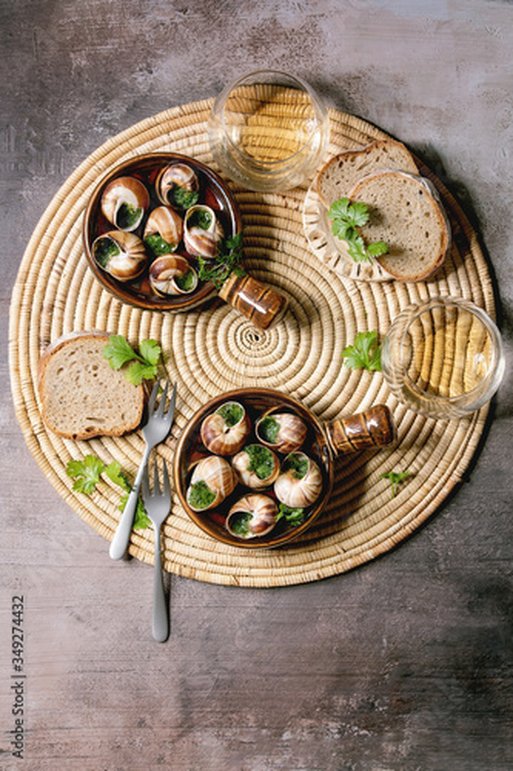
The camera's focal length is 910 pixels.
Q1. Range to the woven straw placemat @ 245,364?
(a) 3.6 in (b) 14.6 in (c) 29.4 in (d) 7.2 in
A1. c

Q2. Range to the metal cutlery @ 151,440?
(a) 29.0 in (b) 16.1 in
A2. a

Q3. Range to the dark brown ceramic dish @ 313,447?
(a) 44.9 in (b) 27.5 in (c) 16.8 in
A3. b

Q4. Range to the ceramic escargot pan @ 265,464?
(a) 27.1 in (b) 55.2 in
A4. a

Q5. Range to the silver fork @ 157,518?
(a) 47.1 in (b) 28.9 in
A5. b

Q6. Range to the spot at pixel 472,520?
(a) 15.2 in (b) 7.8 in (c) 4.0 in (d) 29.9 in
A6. d

